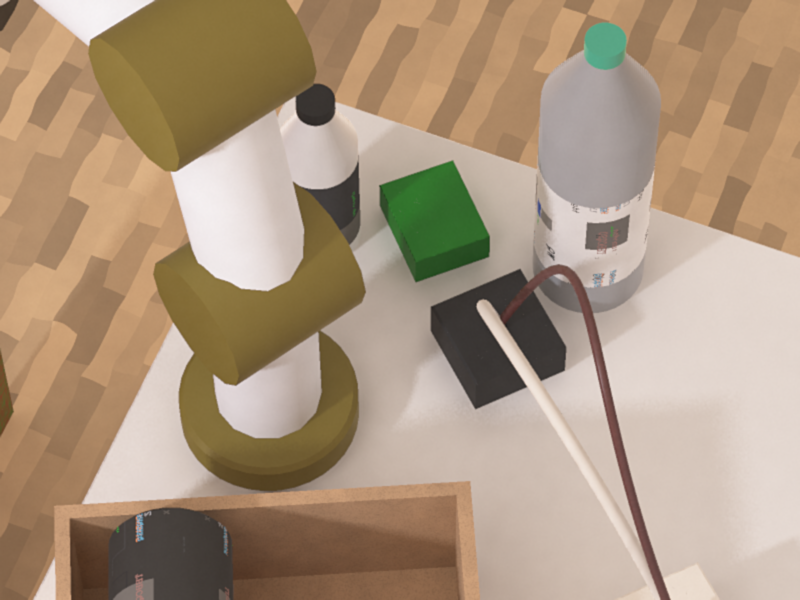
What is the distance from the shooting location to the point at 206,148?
7.574ft

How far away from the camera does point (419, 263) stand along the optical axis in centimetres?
270.4

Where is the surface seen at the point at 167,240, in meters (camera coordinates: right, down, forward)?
(-0.247, -0.063, 3.695)

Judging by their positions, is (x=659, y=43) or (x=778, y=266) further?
(x=659, y=43)

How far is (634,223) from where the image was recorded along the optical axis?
261.9 cm

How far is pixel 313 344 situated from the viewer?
2.548 metres

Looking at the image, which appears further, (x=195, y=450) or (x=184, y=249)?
(x=195, y=450)

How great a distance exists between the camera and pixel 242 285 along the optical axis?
2440mm

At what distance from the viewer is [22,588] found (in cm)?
348.8

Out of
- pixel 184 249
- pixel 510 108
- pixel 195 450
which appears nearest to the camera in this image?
pixel 184 249

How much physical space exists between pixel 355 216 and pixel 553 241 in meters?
0.165

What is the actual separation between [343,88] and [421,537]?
1.306 m

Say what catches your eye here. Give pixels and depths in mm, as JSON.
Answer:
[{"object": "block", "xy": [434, 221], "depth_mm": 2719}]

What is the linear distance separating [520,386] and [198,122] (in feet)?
1.601

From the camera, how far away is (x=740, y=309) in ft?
8.903

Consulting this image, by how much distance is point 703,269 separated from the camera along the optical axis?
107.57 inches

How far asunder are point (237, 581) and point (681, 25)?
1407 millimetres

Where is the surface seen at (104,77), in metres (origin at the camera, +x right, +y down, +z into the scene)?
(-0.198, -0.149, 2.329)
